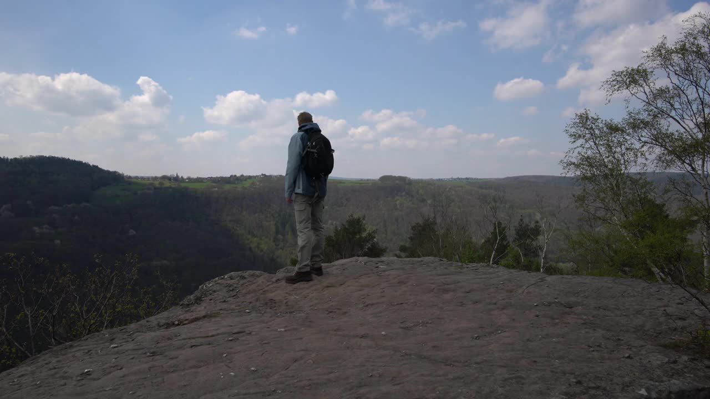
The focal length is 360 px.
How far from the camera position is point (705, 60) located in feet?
39.4

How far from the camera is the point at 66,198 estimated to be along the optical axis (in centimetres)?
7031

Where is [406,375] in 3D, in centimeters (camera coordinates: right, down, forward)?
(37, 125, 255)

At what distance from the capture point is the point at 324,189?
5.94m

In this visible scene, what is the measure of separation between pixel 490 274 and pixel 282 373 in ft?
14.6

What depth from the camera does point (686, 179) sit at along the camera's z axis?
11.8 m

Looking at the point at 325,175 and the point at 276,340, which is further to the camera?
the point at 325,175

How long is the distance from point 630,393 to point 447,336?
60.6 inches

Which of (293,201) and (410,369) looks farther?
(293,201)

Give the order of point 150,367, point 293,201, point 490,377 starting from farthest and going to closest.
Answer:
point 293,201
point 150,367
point 490,377

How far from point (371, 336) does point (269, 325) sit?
1336 mm

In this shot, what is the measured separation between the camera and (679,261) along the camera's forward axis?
3.79 meters

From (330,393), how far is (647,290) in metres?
4.60

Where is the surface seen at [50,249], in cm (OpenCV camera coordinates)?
(-3925, 639, 4612)

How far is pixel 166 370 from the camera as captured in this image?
2.97 m

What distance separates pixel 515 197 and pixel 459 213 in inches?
2051

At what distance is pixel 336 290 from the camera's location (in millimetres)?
5566

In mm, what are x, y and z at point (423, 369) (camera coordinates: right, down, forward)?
(506, 1259, 2645)

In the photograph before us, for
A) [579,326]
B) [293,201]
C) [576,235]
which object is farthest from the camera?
[576,235]

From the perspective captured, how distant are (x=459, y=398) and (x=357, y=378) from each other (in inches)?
28.5

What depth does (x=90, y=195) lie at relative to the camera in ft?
249

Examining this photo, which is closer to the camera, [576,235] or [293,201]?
[293,201]

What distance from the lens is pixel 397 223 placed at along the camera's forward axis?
6388 cm
